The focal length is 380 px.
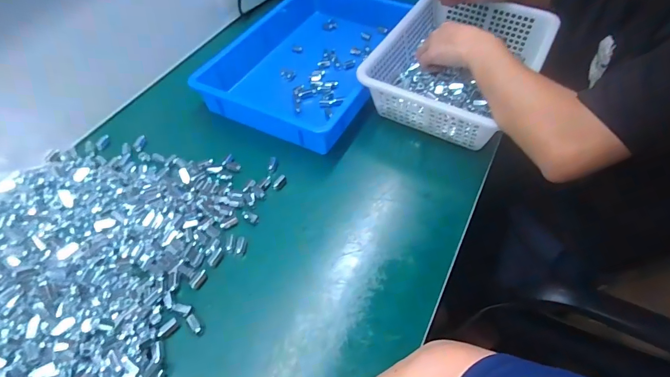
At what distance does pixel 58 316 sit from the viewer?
0.42 meters

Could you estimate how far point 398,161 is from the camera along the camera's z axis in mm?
596

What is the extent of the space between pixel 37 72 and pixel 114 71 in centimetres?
10.7

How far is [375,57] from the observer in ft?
1.92

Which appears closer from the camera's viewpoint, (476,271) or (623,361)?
(623,361)

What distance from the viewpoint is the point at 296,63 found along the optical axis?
711 millimetres

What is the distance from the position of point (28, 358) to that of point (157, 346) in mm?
109

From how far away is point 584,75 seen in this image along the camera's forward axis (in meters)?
0.65

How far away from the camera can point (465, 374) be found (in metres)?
0.30

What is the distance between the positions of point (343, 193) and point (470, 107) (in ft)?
0.76

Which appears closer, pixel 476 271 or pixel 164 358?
pixel 164 358

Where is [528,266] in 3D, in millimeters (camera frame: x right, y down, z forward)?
(360, 146, 686)

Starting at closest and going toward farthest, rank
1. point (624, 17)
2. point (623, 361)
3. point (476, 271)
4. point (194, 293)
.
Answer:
point (194, 293) → point (624, 17) → point (623, 361) → point (476, 271)

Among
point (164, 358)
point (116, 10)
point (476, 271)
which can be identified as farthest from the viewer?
point (476, 271)

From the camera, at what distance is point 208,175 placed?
55.8 cm

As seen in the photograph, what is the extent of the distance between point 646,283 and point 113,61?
1.11 m

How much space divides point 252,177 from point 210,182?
58 mm

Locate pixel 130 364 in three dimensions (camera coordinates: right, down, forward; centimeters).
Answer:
(-20.1, 17.5, 39.3)

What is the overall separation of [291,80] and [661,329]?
0.72 meters

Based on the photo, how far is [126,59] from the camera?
2.344 ft

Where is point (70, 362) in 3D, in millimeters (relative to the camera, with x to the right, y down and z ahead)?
(-251, 167, 384)

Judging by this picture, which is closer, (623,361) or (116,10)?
(623,361)

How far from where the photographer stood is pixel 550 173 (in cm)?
42.4
